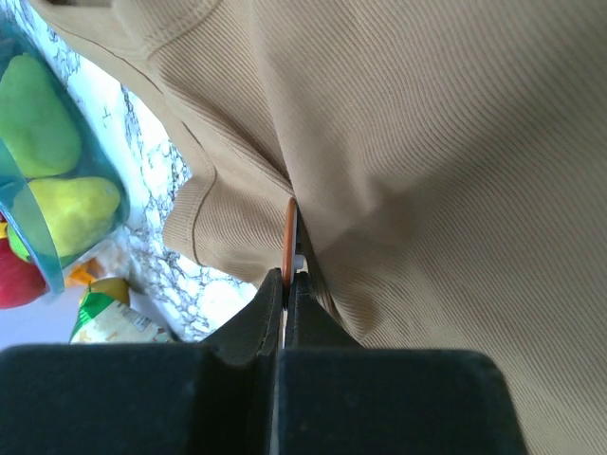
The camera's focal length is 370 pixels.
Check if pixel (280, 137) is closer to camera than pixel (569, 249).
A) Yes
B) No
B
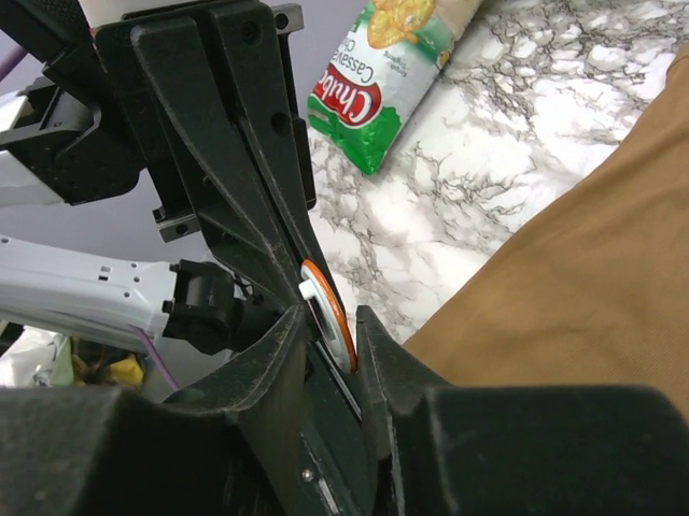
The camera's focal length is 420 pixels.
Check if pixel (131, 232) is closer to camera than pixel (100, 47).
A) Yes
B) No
B
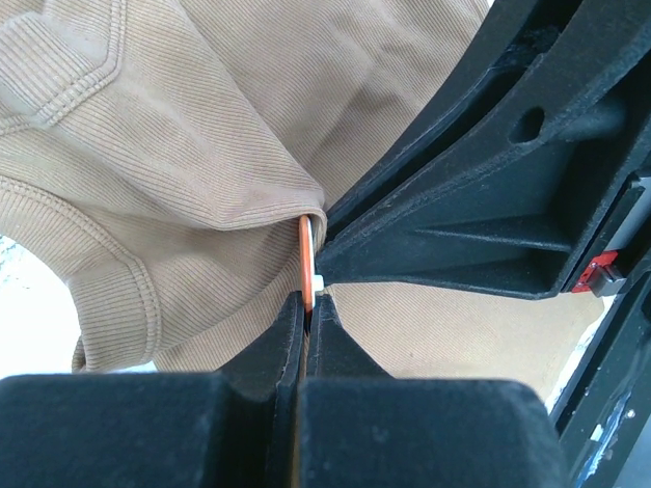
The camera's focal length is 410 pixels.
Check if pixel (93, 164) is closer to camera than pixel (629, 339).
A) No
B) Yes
B
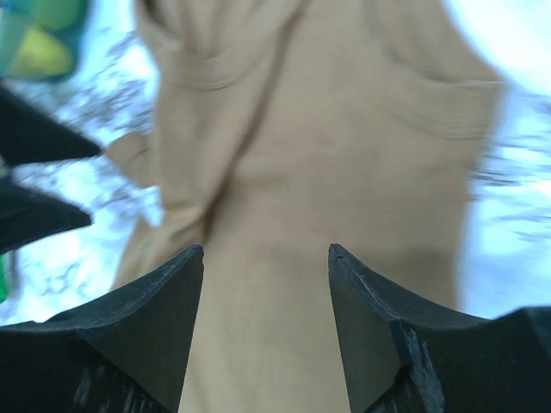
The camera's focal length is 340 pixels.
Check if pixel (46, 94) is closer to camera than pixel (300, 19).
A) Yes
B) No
B
